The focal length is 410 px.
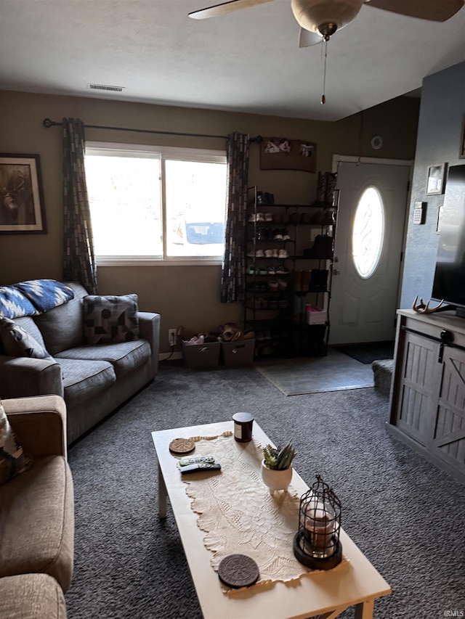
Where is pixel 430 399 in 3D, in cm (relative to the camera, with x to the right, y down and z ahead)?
(116, 53, 239)

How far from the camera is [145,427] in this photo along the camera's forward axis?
279 cm

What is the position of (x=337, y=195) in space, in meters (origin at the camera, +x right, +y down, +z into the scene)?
(1.13, -1.23, 4.40)

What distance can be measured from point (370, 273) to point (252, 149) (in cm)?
194

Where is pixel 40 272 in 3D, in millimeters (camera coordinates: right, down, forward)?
(-1747, -337, 3711)

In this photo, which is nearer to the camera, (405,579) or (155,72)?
(405,579)

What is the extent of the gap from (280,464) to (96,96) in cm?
348

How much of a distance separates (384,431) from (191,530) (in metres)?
1.86

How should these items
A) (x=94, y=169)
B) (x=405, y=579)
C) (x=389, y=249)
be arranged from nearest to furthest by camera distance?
(x=405, y=579)
(x=94, y=169)
(x=389, y=249)

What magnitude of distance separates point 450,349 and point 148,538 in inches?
70.7

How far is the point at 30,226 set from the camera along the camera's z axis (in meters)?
3.61

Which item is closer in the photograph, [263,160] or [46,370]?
[46,370]

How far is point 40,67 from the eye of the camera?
115 inches

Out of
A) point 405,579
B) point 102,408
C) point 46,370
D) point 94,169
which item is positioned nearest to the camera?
point 405,579

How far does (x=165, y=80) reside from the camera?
318cm

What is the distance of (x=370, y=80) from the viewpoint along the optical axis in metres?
3.12

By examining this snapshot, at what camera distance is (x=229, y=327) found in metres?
4.08

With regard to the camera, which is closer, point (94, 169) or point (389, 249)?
point (94, 169)

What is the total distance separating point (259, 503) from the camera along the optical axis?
1447 millimetres

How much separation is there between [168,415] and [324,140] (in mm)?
3239

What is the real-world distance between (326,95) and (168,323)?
2544mm

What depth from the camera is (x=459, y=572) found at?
1641mm

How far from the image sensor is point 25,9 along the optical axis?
2141mm
